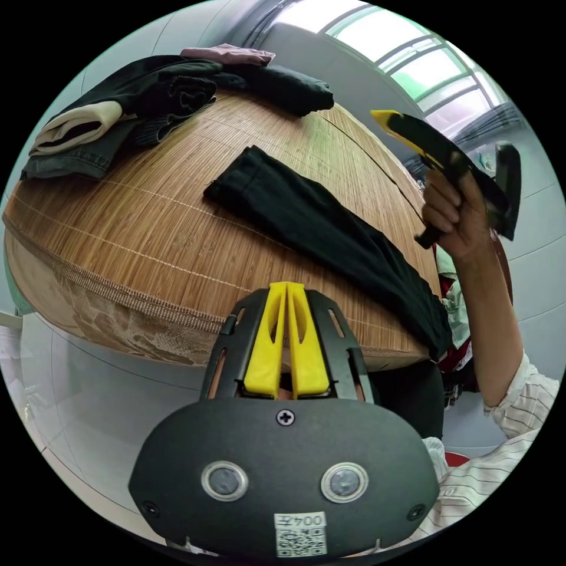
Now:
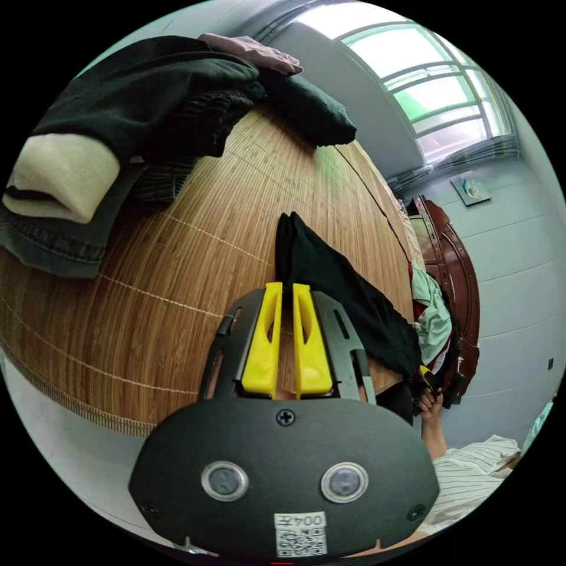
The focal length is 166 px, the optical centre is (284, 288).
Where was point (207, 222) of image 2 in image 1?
[175, 164]
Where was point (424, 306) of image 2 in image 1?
[451, 280]
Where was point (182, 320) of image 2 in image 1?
[147, 204]
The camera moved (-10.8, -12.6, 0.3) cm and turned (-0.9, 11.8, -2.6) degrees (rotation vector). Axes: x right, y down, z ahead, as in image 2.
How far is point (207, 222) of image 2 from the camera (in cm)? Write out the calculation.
In image 1: (175, 164)
Lens distortion: too large to triangulate
Depth by eye ≈ 12.0 cm
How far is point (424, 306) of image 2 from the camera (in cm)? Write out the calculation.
In image 1: (451, 280)
Lens distortion: too large to triangulate
Depth by eye ≈ 84.0 cm
